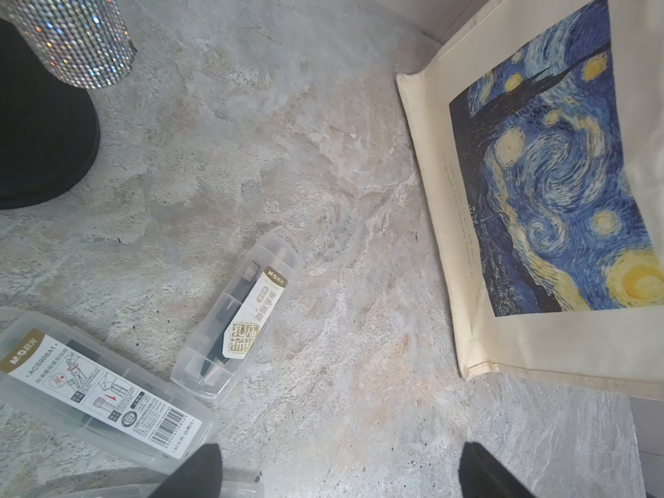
Query: With col = int(2 * x / width), which index would the glittery tumbler near (x=68, y=21) get, column 0 or column 1?
Result: column 0
Query: Sorting objects by depth in ascending order, with depth measured from the camera, which comes last, the handle near (x=1, y=314) or the glittery tumbler near (x=68, y=21)?
Result: the handle
Query: If this photo were flipped upside down, would the glittery tumbler near (x=68, y=21) appear below the handle near (x=1, y=314)?
Result: yes
Query: If I widen the canvas only on the side where the handle near (x=1, y=314) lies relative to the gripper, do I extend the right or left edge?
Result: left
